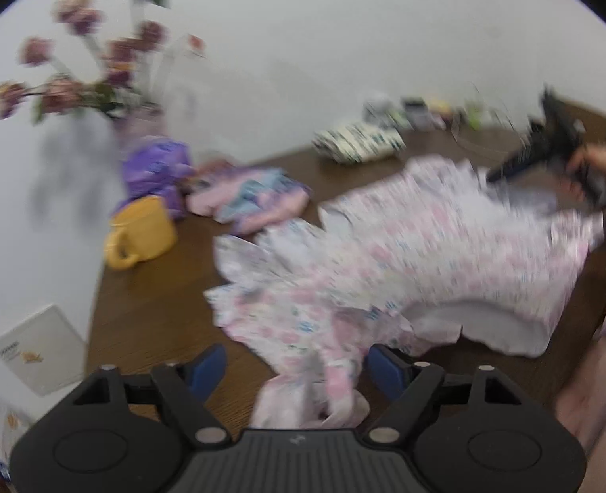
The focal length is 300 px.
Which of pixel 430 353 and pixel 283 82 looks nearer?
pixel 430 353

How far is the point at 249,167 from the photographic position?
738 millimetres

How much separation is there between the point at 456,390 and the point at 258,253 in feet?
0.954

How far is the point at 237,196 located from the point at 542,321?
46.8 cm

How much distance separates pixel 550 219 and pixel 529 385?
0.295 metres

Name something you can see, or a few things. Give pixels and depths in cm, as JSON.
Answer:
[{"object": "brown table", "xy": [148, 309], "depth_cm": 33.7}]

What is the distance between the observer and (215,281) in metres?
0.360

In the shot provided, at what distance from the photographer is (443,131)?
32.56 inches

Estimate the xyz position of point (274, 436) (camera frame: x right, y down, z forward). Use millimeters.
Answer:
(-6, 42, 56)

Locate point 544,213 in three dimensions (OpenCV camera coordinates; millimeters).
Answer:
(377, -65, 351)

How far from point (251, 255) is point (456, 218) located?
278mm

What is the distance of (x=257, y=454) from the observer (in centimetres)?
5.0

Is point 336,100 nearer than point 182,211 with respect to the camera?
No

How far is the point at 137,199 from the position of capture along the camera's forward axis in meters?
0.483

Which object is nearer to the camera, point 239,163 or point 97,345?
point 97,345

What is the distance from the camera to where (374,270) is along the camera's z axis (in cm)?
32.0

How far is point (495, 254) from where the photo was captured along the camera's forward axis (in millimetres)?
307

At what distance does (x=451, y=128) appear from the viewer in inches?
33.59
